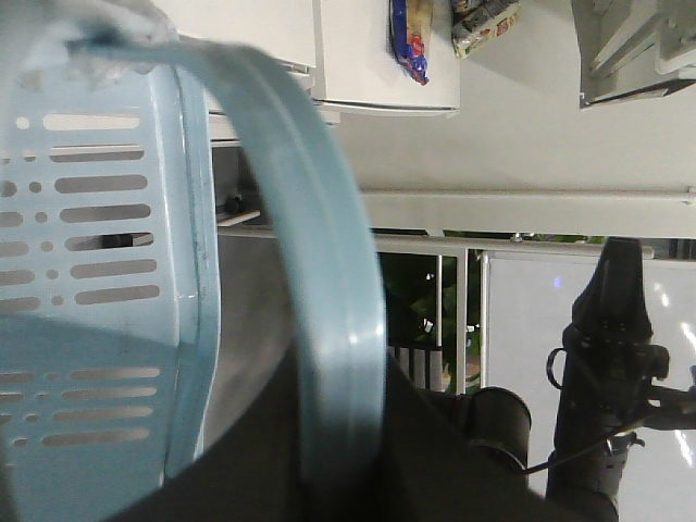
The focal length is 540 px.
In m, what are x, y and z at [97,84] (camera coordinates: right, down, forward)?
(-0.107, -0.069, 0.241)

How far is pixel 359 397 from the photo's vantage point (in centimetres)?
7.6

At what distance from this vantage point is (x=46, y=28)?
5.83 inches

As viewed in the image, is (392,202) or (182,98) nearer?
(182,98)

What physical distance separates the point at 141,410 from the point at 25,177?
0.132 m

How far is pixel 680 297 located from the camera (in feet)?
3.520

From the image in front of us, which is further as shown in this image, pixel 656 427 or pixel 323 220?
pixel 656 427

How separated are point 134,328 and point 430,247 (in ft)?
3.168

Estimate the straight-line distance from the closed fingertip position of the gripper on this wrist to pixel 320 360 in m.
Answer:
0.048

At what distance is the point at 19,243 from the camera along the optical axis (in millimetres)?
274

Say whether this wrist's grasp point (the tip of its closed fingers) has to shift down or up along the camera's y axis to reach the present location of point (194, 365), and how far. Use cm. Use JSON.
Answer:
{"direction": "down", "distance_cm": 4.0}

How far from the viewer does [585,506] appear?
0.424 metres

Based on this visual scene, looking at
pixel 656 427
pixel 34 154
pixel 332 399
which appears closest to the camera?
pixel 332 399

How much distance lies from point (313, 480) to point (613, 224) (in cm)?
143.5

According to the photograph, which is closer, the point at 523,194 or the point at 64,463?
the point at 64,463

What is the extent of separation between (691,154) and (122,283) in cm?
136.6

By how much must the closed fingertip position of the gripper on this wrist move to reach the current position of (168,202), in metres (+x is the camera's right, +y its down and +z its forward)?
(-0.085, -0.048, 0.150)

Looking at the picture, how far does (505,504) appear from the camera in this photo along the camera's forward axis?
0.209ft

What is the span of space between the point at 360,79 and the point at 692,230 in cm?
106.2

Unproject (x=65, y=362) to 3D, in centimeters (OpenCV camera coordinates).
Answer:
(-13.6, 6.3, 27.1)

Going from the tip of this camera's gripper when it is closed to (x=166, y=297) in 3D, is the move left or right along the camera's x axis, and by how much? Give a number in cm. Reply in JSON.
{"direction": "left", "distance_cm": 8.9}

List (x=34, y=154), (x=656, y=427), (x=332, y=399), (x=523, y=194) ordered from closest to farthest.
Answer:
(x=332, y=399)
(x=34, y=154)
(x=656, y=427)
(x=523, y=194)

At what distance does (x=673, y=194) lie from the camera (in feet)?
4.212

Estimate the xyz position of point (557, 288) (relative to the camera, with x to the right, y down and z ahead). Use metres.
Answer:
(0.482, 0.111, 1.163)

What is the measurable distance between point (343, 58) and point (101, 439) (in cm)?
44.1

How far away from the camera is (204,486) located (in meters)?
0.064

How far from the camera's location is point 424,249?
1.204 metres
